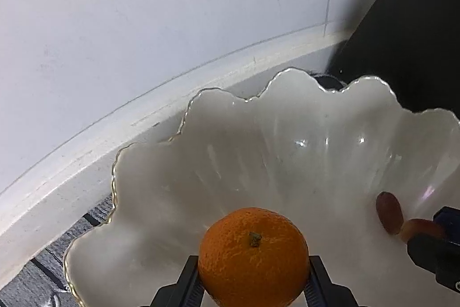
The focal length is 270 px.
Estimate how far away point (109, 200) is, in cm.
19.6
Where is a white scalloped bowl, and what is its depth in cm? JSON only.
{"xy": [299, 150], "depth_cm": 18.8}
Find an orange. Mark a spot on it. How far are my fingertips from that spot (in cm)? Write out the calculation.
Where the fingertips would meet: pixel (253, 263), depth ≈ 13.1 cm
Orange: pixel (252, 264), depth ≈ 9.3 cm
Ahead = object depth − fingertip depth = 9.3 − 13.1 = -3.8 cm
Right of the fingertips ≈ 0.0 cm
Down from the fingertips ≈ -1.0 cm
Distance = √(ahead² + right² + down²) = √((-3.8)² + 0.0² + (-1.0)²) = 3.9 cm
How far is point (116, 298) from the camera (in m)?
0.123
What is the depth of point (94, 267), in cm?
11.7
